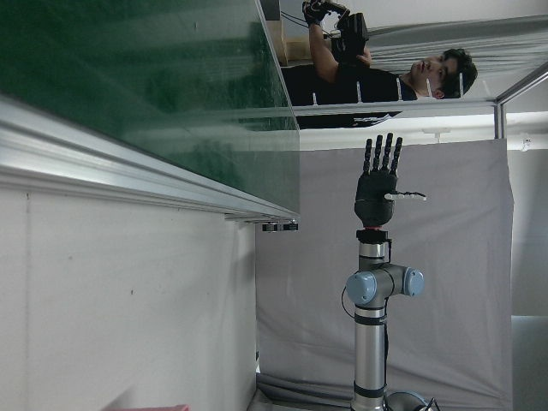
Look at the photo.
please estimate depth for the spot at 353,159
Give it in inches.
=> 59.7 in
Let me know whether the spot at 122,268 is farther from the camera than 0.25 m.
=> yep
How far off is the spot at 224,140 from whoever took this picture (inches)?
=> 14.0 in
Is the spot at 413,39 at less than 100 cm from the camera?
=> nope
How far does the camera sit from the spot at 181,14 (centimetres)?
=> 24.7 cm
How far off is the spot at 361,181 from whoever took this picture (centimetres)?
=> 114.9 cm
